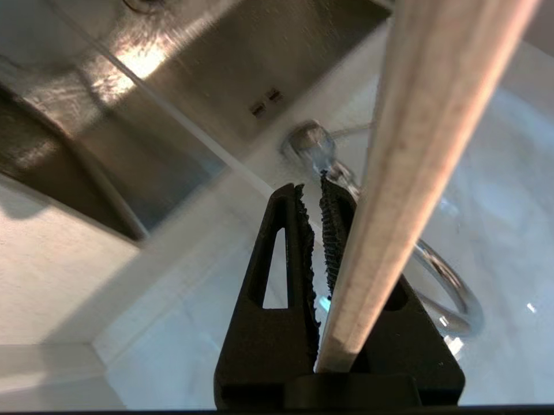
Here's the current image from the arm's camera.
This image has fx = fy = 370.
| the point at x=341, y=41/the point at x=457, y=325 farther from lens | The point at x=341, y=41. |
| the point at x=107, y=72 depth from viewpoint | 49.9 cm. |
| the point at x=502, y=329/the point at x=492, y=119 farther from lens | The point at x=492, y=119. |
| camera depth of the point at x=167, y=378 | 50.7 cm. |
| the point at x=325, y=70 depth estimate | 52.7 cm. |
